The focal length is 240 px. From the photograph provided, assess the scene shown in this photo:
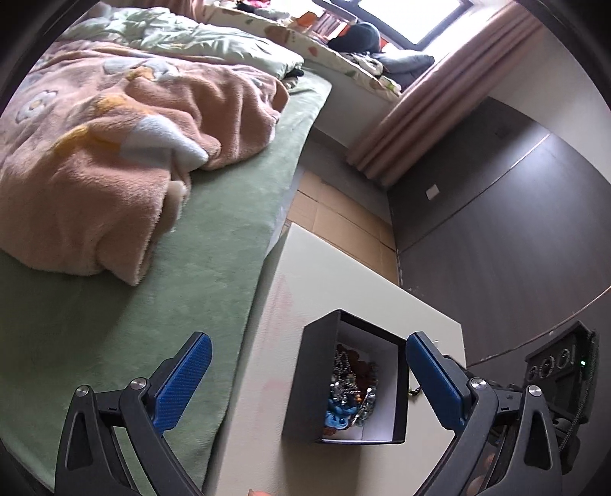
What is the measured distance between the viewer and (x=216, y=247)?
0.759 ft

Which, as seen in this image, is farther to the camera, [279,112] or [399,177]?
[399,177]

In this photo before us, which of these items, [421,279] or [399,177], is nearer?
[421,279]

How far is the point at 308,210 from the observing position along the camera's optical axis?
1.088 meters

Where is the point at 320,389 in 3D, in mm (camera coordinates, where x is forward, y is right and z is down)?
(163, 10, 95)

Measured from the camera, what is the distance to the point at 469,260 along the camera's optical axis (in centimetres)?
83.2

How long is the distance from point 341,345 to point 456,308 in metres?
0.810

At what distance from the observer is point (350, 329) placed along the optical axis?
0.220 metres

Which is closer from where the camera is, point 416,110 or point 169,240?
point 169,240

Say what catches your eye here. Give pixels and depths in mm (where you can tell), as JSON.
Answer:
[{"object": "green sheet", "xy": [153, 305], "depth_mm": 167}, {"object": "black open-topped box", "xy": [298, 389], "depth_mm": 188}, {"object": "white table", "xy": [336, 279], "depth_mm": 304}, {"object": "pink blanket", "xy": [115, 160]}]

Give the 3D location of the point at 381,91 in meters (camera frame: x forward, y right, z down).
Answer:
(1.155, 0.476, -1.121)

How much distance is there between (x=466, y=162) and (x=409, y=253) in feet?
2.146

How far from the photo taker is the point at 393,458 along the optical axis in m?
0.204

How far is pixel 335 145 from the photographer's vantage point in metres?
1.525

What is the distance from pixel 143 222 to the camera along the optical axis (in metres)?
0.141

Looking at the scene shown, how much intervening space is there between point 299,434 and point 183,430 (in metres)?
0.093

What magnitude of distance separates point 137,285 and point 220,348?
0.093 metres

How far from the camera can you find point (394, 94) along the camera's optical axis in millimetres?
1152
